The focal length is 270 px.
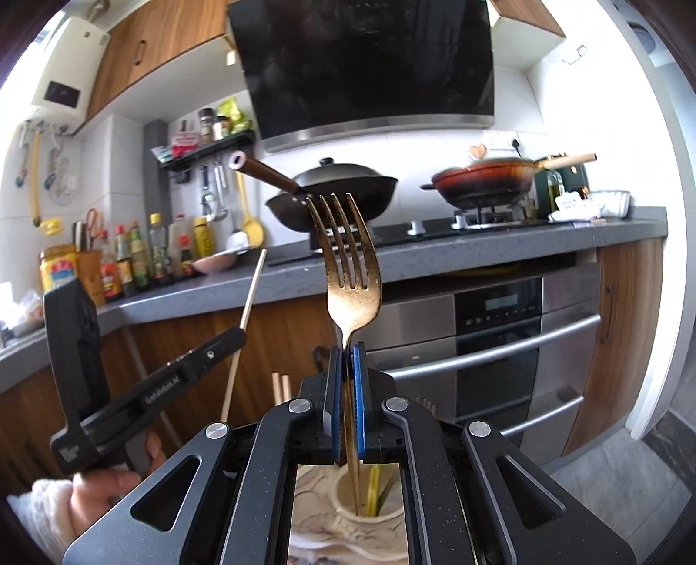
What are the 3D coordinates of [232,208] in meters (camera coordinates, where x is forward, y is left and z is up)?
(0.919, 0.437, 0.298)

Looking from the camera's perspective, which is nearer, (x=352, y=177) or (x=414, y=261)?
(x=414, y=261)

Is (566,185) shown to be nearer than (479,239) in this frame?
No

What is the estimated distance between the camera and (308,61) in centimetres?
63.9

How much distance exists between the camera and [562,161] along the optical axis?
492mm

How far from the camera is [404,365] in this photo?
44.0cm

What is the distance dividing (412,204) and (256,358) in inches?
29.72

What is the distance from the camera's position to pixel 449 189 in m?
0.649

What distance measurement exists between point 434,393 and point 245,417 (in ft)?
1.244

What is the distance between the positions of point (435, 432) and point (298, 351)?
39.8 cm

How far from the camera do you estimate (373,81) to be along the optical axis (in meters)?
0.711

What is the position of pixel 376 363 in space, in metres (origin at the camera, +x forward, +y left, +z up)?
(0.443, -0.048, -0.130)

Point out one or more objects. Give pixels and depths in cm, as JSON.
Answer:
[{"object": "gold fork", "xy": [354, 308], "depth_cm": 13.6}, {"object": "smaller cup", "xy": [369, 508], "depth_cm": 17.9}]

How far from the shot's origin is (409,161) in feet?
2.933

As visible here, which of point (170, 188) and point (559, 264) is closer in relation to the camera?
point (559, 264)

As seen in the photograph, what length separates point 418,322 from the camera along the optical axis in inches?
16.74

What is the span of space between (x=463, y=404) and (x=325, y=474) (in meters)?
0.368

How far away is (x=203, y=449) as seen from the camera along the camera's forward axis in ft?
0.184
